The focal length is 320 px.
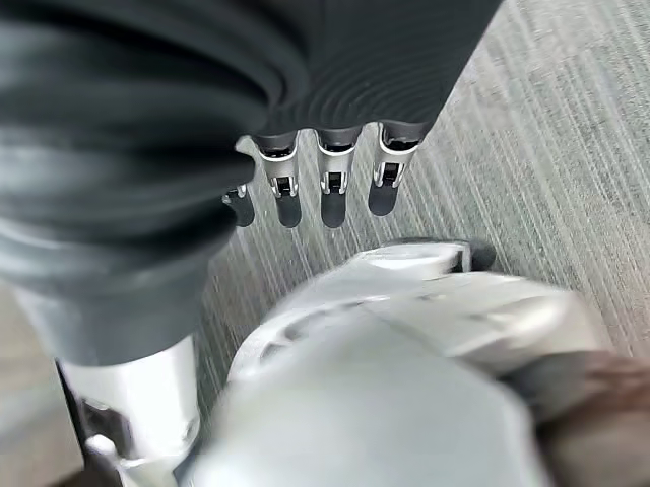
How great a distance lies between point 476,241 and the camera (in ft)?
2.018

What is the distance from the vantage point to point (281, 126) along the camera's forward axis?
8.8 centimetres

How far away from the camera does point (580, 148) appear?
59.9cm

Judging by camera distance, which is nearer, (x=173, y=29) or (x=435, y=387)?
(x=173, y=29)

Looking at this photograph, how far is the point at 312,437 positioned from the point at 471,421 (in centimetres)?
5.9

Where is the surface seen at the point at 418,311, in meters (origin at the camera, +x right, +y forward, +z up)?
(0.059, 0.176, -0.029)

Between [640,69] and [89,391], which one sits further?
[640,69]

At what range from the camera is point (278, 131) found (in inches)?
3.55

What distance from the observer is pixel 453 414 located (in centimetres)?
10.3

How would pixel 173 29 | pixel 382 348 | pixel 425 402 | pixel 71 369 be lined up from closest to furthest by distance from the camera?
pixel 173 29 → pixel 71 369 → pixel 425 402 → pixel 382 348

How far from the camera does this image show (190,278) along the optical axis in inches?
2.62

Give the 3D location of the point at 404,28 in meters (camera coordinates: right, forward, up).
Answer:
(0.019, 0.063, 0.046)

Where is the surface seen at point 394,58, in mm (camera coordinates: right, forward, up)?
(18, 70, 44)

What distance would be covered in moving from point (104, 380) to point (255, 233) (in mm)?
612

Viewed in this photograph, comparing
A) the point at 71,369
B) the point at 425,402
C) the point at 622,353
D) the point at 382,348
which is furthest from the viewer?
the point at 622,353

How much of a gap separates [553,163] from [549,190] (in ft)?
0.167

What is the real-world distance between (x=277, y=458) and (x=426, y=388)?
60mm

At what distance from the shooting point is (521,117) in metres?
0.616

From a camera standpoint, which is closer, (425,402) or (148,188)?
(148,188)

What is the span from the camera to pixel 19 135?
4.2cm

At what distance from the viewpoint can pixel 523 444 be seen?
97 millimetres

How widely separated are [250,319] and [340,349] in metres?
0.559
